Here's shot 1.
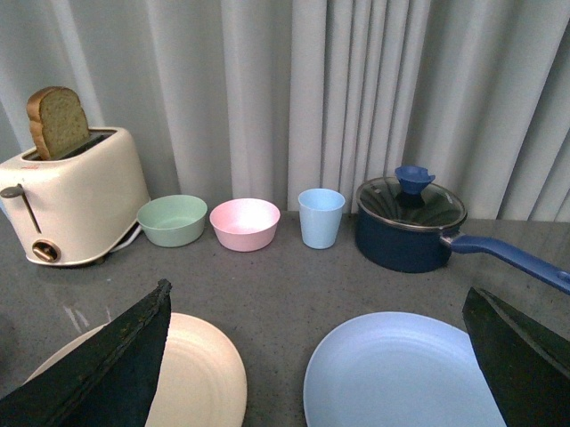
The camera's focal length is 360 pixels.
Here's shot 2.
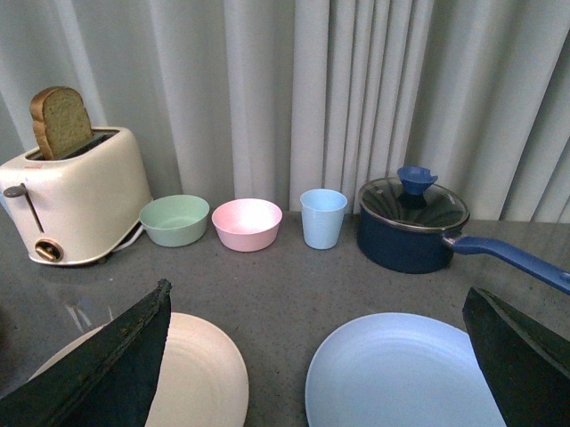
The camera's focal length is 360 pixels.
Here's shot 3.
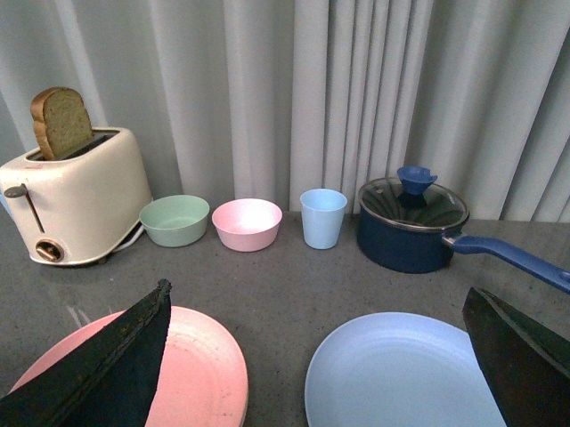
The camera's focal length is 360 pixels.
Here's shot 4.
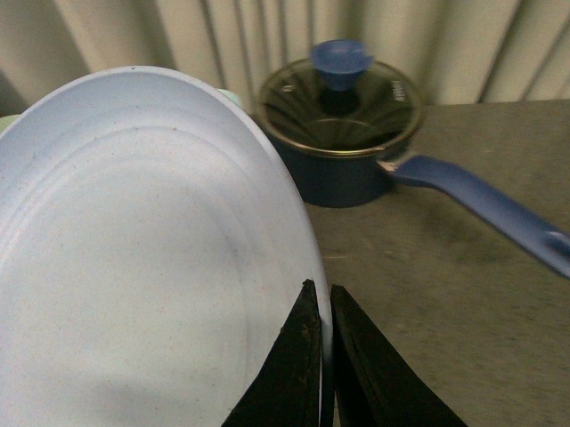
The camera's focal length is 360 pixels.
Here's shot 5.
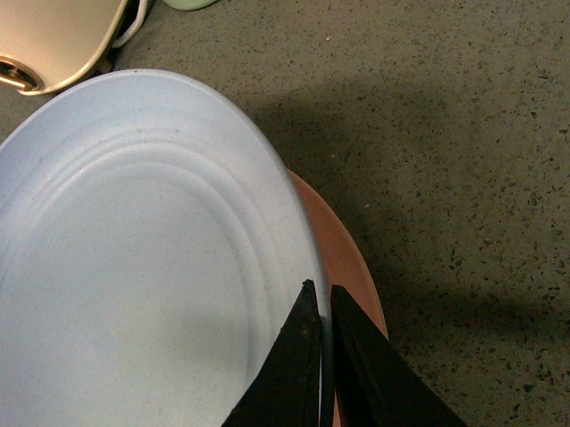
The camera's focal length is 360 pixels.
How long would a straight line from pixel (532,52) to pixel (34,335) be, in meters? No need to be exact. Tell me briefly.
The distance separating pixel (532,52) and pixel (34,335) is roughly 0.27 m.

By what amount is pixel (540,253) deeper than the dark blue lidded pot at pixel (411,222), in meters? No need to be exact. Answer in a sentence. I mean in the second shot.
The additional distance from the camera to pixel (540,253), beyond the dark blue lidded pot at pixel (411,222), is 0.09 m.

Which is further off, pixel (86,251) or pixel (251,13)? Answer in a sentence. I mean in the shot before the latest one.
Of pixel (86,251) and pixel (251,13), the one with the larger depth is pixel (251,13).

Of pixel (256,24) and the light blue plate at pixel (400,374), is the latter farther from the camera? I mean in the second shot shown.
no

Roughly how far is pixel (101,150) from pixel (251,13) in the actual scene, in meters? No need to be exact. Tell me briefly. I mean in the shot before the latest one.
Straight-line distance, pixel (101,150) to pixel (251,13): 0.30 m.

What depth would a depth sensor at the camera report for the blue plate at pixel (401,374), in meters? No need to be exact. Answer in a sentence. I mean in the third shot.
From the lens, the blue plate at pixel (401,374) is about 0.38 m away.

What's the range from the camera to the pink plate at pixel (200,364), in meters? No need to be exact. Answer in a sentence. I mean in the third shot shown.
The camera is separated from the pink plate at pixel (200,364) by 0.38 m.

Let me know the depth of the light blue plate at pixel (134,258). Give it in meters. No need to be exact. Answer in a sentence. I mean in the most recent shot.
From the lens, the light blue plate at pixel (134,258) is about 0.15 m away.

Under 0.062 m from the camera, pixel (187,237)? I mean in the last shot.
no

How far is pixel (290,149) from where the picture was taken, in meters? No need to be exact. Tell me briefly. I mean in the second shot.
The depth of pixel (290,149) is 0.66 m.

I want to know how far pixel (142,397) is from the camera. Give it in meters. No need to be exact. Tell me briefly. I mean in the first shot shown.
The depth at pixel (142,397) is 0.08 m.

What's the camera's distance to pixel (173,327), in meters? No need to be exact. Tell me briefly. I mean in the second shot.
Pixel (173,327) sits 0.41 m from the camera.

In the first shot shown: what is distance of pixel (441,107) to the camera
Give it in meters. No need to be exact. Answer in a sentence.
Relative to the camera, pixel (441,107) sits at a depth of 0.60 m.

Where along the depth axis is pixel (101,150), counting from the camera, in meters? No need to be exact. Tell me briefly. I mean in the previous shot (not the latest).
The z-distance from the camera to pixel (101,150) is 0.16 m.

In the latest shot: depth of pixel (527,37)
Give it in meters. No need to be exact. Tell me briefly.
Looking through the camera, pixel (527,37) is about 0.18 m away.

